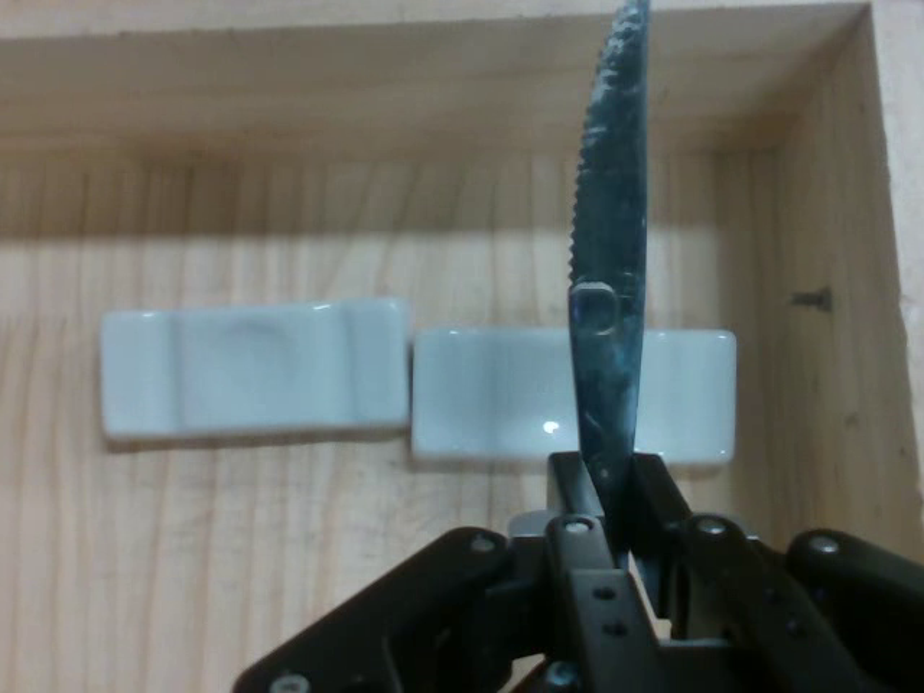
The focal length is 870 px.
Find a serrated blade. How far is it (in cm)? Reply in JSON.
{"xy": [611, 198], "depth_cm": 17.2}
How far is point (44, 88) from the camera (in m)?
0.287
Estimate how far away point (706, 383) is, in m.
0.289
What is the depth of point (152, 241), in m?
0.337
